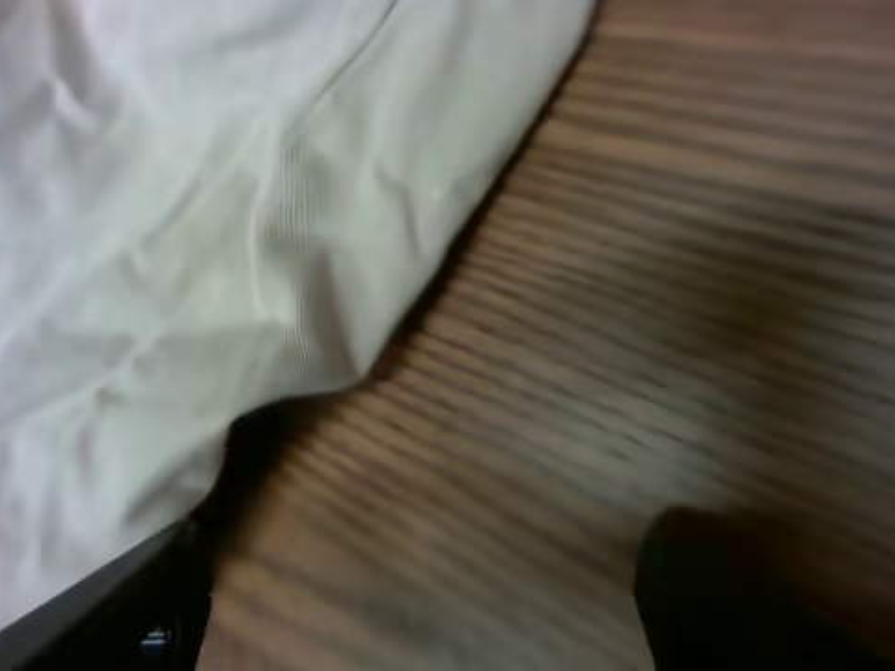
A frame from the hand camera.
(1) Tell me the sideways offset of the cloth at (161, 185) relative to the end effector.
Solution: 0.066 meters left, roughly.
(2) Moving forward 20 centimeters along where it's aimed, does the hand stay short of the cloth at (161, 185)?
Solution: Nope.
